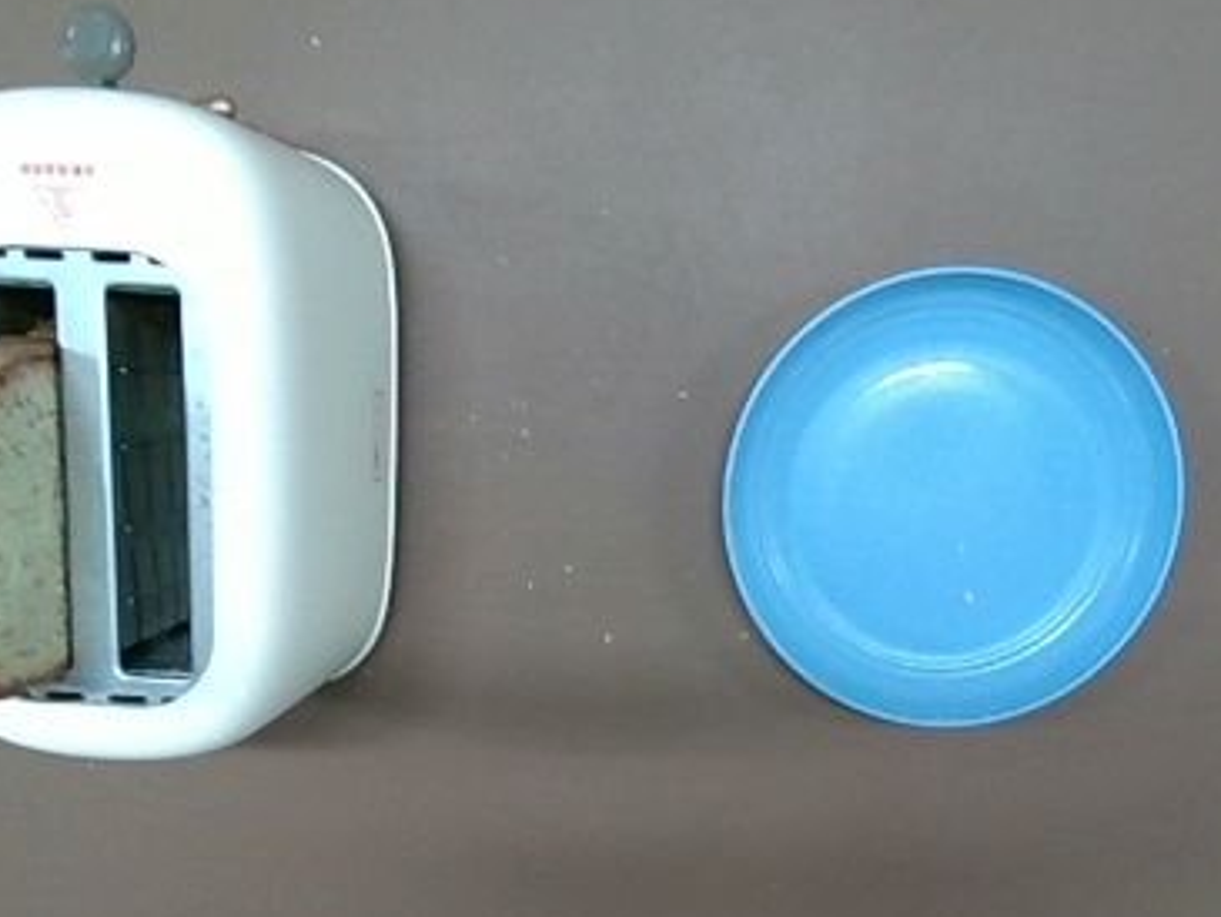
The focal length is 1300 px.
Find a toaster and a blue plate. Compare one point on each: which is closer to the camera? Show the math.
Toaster: pixel (252, 409), depth ≈ 42.4 cm
Blue plate: pixel (955, 493), depth ≈ 57.7 cm
Compare the depths: 42.4 < 57.7
Answer: toaster
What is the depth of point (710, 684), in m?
0.604
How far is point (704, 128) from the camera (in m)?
0.553
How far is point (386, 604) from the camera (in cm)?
57.9
